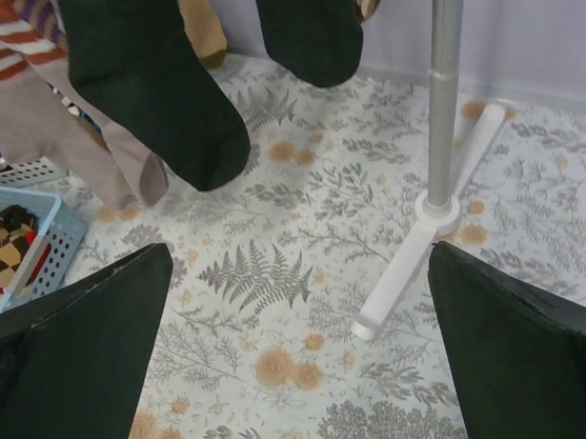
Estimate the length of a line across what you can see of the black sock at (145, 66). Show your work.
True span ~ 9.3 cm
Edge pixels: (81, 95), (191, 46)
Span in pixels = sqrt((191 - 81)**2 + (95 - 46)**2) = 120 px
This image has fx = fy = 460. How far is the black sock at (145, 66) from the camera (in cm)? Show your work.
Depth = focal length * true span / span in pixels = 460 * 9.3 / 120 = 35.6 cm
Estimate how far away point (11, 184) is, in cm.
76.3
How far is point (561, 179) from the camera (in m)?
0.582
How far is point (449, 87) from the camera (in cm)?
38.6
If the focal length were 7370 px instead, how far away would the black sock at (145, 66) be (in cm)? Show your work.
Depth = focal length * true span / span in pixels = 7370 * 9.3 / 120 = 571.2 cm
